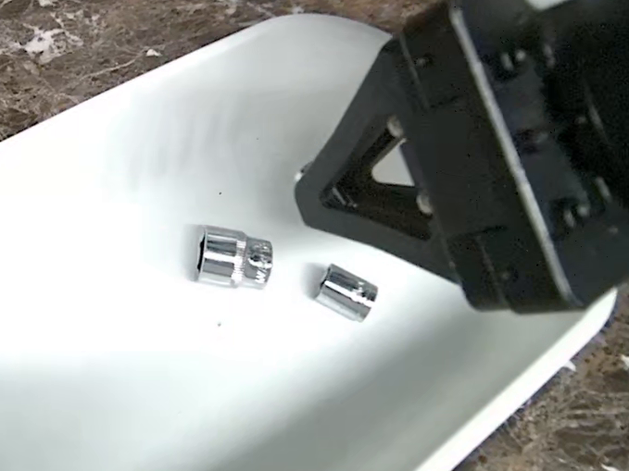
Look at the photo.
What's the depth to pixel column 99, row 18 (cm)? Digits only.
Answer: 34.8
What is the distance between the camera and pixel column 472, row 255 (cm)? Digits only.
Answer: 16.9
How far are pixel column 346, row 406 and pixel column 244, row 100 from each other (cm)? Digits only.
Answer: 13.3
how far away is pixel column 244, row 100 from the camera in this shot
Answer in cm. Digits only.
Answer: 29.6
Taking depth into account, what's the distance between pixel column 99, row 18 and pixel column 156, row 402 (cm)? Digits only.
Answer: 22.1
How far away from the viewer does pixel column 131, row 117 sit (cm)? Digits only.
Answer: 24.5
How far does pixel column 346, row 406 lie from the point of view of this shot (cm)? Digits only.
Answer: 26.6
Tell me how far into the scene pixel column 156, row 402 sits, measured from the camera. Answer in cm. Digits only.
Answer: 24.0
